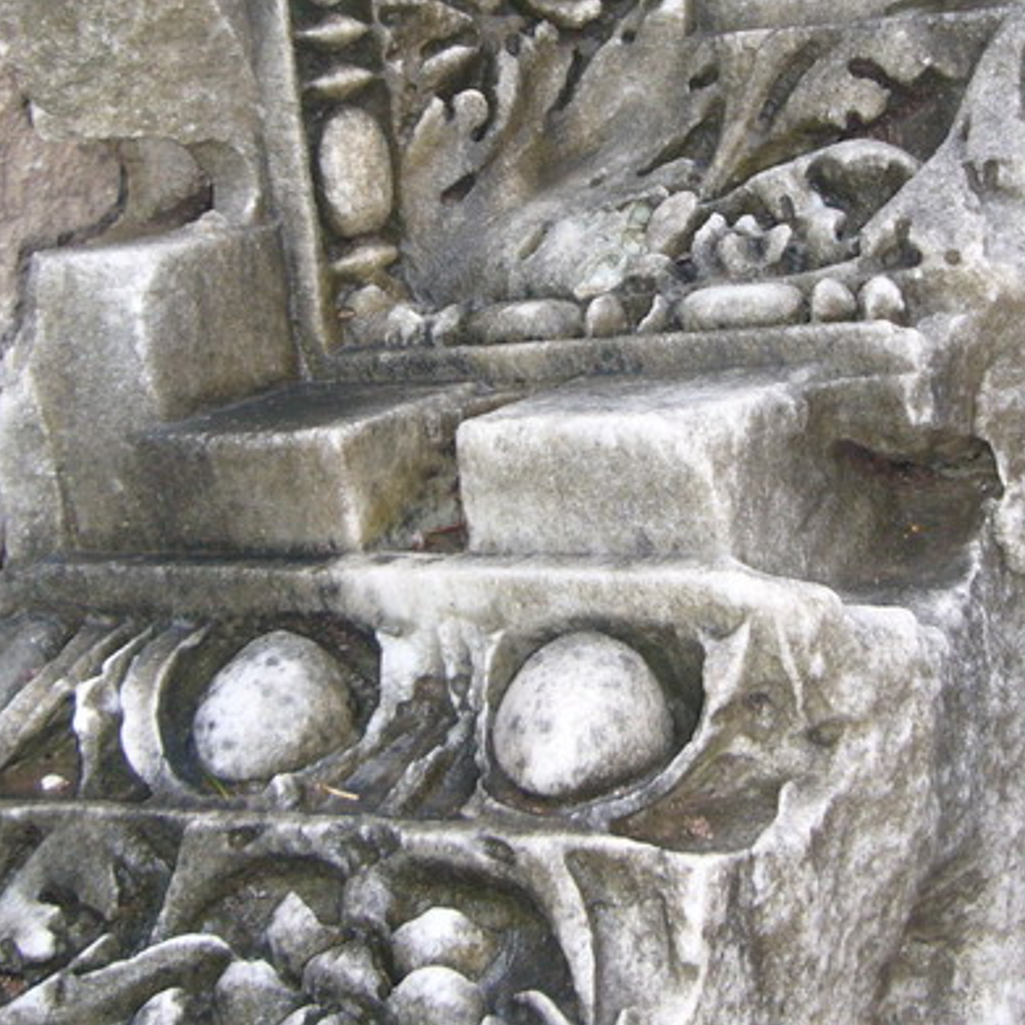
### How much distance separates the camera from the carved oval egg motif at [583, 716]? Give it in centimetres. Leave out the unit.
98.1

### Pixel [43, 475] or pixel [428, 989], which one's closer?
pixel [428, 989]

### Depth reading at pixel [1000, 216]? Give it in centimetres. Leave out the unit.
110.1

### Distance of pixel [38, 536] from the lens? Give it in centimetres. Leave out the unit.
119.7

